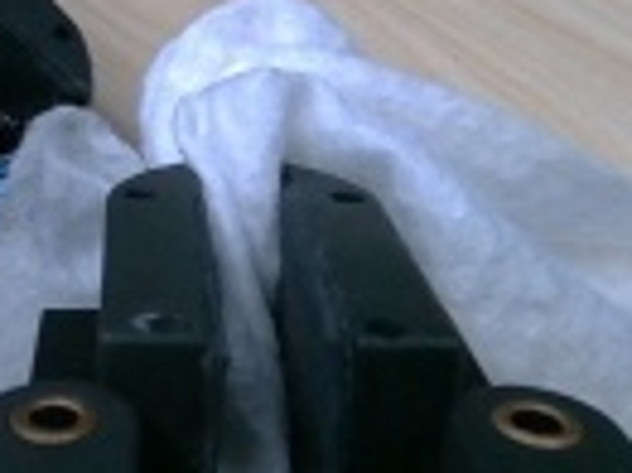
What's the z-distance of the point at <238, 103> from the camera? Measure in centimetres. Answer in a sentence. Answer: The estimated depth of the point at <238, 103> from the camera is 12.1 centimeters.
In this picture, how far from the camera is the white wet wipe at <528, 248>? Measure in centimetres. Answer in a sentence. Answer: From where the picture was taken, the white wet wipe at <528, 248> is about 11.3 centimeters away.
If I'm looking through this camera, how far away is the point at <79, 12>? Measure in centimetres. Answer in a sentence. Answer: The distance between the lens and the point at <79, 12> is 25.8 centimeters.
Please tell me the depth of the point at <311, 441> as seen from the camera. Measure in centimetres. Answer in a sentence. Answer: Judging by eye, the point at <311, 441> is 8.4 centimeters from the camera.
Which sits in front relative to the camera, the point at <426, 349> or the point at <214, 127>? Answer in a sentence. Answer: Between the point at <426, 349> and the point at <214, 127>, the lens is nearest to the point at <426, 349>.
16 centimeters — is the point at <248, 108> closer than that to the camera? Answer: Yes
Say how far the white wet wipe at <528, 248> is from the point at <291, 142>. Measure in centimetres. Answer in a sentence. Answer: A string stretched from the white wet wipe at <528, 248> to the point at <291, 142> would measure 2.9 centimeters.
distance from the point at <238, 103> to the point at <311, 441>? Measure in centimetres. Answer in a sentence. Answer: The estimated distance from the point at <311, 441> to the point at <238, 103> is 5.0 centimeters.
